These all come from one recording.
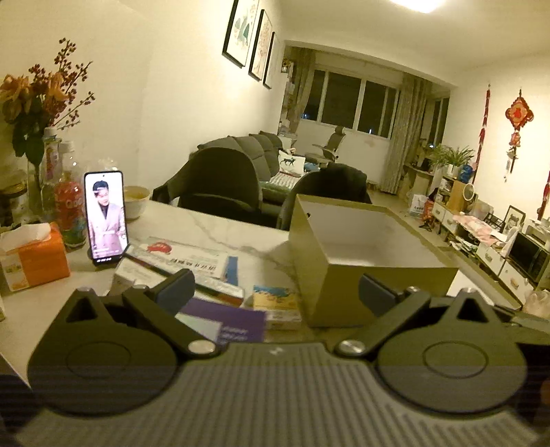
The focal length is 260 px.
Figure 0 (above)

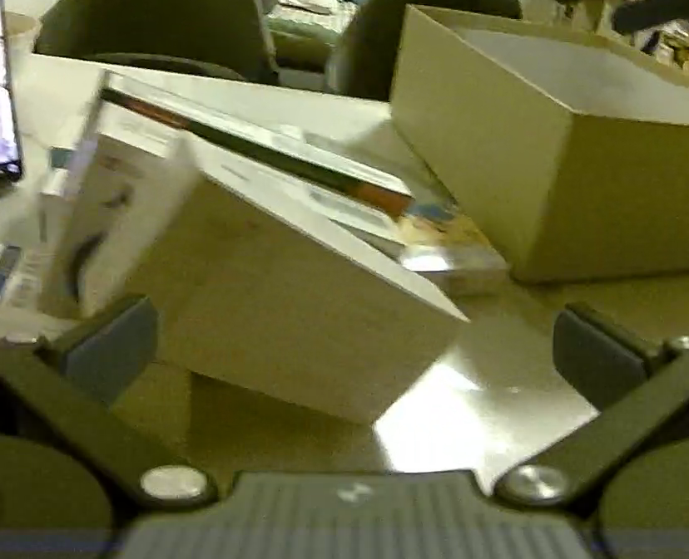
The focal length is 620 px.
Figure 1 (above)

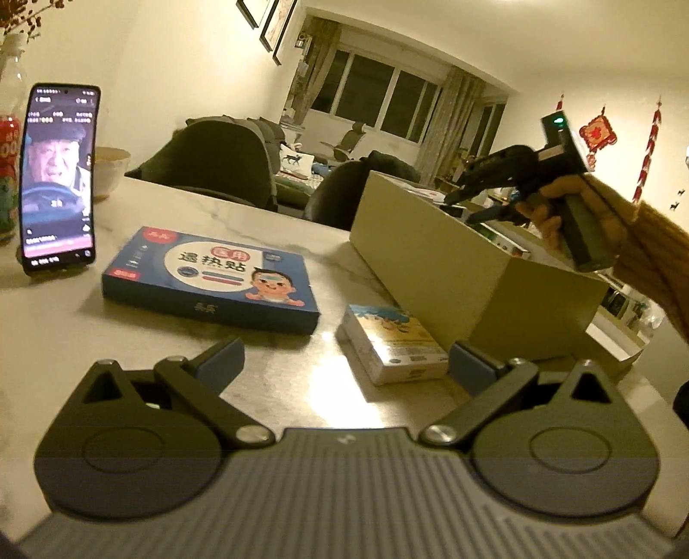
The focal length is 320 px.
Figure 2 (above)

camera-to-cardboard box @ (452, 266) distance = 10.4 in
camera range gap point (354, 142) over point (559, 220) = 153.8 in
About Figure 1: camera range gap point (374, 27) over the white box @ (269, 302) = 32.4 in
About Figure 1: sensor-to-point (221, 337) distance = 8.0 in
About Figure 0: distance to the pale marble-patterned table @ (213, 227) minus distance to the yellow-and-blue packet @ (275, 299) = 9.3 in
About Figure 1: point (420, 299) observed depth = 8.7 in
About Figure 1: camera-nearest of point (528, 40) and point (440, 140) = point (440, 140)
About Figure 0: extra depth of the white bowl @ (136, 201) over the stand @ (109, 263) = 6.1 in
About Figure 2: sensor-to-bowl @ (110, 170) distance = 12.0 in
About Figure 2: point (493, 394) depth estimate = 2.9 in
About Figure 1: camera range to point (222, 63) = 45.1 in
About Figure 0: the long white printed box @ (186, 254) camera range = 13.9 in
